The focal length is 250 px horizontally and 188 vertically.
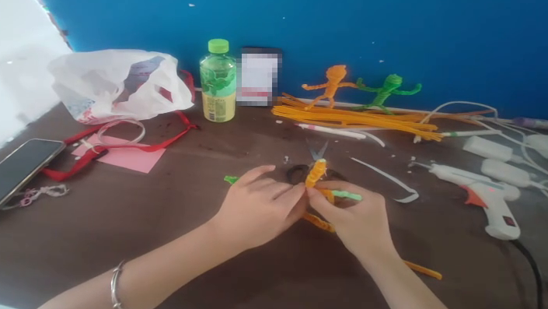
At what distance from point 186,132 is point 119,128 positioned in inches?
5.17

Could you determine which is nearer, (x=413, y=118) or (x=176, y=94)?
(x=176, y=94)

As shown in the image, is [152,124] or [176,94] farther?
[152,124]

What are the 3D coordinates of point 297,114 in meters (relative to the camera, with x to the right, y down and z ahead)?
(0.048, -0.108, 0.511)

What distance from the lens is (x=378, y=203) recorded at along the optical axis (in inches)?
12.44

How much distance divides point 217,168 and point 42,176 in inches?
10.73

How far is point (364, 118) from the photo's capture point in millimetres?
530

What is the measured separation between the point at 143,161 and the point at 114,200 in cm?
8.6

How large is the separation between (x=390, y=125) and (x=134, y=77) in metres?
0.536

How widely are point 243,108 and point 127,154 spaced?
10.11 inches

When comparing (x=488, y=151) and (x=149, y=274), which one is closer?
(x=149, y=274)

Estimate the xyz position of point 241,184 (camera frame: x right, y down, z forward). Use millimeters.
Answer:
(-38, 44, 299)

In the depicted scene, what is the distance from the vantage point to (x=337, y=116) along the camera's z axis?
525 mm

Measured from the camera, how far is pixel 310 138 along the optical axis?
48.8 centimetres

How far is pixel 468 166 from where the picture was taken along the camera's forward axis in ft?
1.632

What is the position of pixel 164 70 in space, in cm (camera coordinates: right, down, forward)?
(-16.0, -16.1, 32.1)

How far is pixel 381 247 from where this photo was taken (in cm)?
31.2

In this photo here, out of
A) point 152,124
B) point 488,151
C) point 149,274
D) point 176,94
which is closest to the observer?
point 149,274

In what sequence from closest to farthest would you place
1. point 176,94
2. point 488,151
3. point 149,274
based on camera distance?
1. point 149,274
2. point 176,94
3. point 488,151

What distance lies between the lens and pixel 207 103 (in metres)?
0.422

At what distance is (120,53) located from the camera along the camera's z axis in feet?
1.060

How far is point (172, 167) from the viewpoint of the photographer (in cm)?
39.9

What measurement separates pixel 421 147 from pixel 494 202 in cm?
13.0
